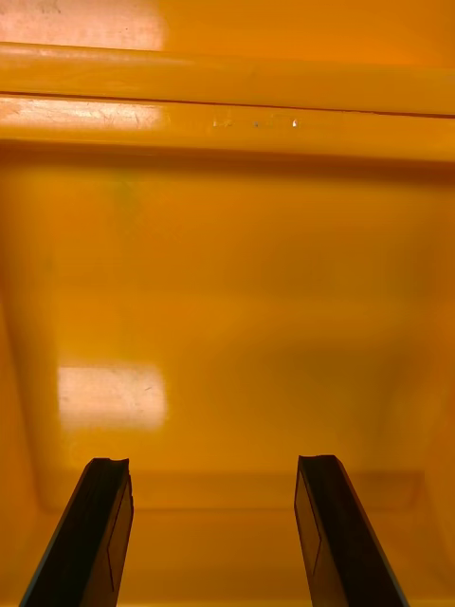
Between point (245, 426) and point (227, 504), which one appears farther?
point (227, 504)

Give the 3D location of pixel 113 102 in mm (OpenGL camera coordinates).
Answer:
(-37, 68, -132)

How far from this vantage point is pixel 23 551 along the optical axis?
265mm

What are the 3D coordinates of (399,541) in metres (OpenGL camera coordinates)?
(0.138, -0.188, -0.280)

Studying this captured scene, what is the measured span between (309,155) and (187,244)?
9.5 cm

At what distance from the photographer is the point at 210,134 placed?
13.7cm

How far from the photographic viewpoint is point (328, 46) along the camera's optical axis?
0.603ft

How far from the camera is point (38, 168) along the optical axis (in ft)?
0.658

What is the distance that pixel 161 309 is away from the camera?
232 mm

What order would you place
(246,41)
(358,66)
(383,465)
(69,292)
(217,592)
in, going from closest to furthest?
1. (358,66)
2. (246,41)
3. (69,292)
4. (217,592)
5. (383,465)

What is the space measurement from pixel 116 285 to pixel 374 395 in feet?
0.628

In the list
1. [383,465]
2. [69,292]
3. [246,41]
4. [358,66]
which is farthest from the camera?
[383,465]

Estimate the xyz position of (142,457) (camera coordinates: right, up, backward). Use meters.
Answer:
(-0.056, -0.121, -0.275)

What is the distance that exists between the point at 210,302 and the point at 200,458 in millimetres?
126

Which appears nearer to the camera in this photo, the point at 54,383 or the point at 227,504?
the point at 54,383

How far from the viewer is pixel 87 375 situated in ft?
0.813

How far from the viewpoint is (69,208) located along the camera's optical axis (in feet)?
0.685

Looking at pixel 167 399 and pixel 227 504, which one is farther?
pixel 227 504

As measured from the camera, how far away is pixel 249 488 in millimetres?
290

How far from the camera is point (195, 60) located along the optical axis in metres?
0.128

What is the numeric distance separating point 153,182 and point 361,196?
0.385 ft

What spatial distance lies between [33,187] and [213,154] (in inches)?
4.53

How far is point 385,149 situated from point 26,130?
134 mm
